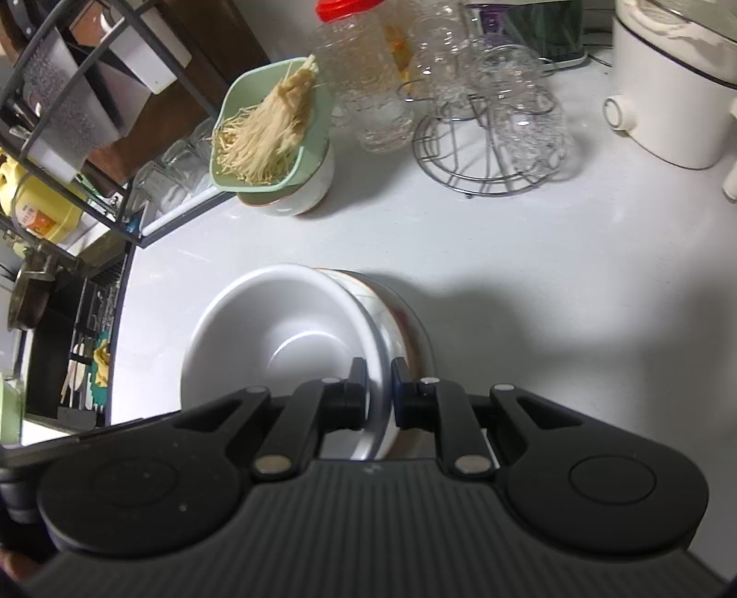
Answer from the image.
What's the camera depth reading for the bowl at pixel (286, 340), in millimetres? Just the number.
181
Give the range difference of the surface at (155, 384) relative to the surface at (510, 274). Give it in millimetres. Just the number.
87
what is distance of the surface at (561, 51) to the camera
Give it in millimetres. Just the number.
331
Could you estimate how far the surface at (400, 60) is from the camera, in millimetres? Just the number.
306
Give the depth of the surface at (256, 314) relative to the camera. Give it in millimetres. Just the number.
170
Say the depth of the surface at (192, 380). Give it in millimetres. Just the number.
150
